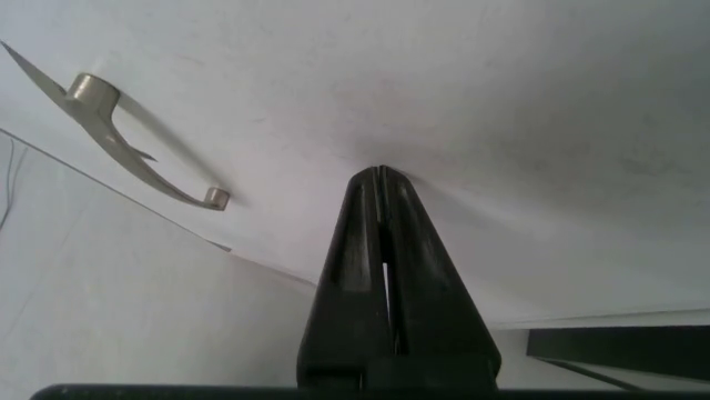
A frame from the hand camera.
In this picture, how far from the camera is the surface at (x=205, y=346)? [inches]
Around 31.2 inches

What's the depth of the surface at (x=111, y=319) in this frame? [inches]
Around 33.0 inches

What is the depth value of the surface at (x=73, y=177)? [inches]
Around 38.9 inches

